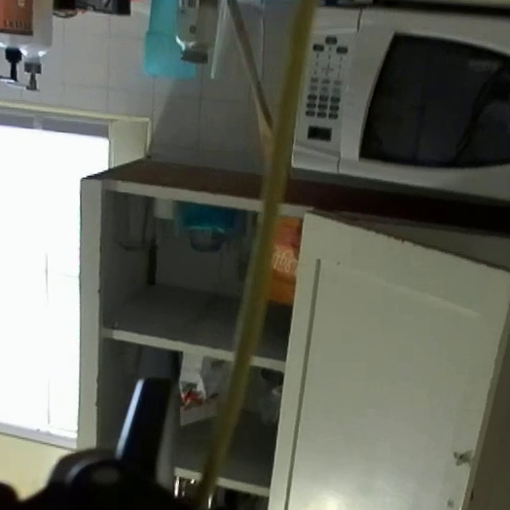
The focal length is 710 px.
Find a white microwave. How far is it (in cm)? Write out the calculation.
Pixel: (457, 102)
Opposite edges: (449, 190), (474, 16)
Size in the image = √((474 − 449)² + (190 − 16)²) = 176 px
Physical size ≈ 25.0 cm
Depth = focal length × physical size ÷ size in the image = 710 × 25.0 ÷ 176 = 100.9 cm
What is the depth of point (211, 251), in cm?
157.4
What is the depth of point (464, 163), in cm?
109.3
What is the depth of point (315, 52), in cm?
112.0
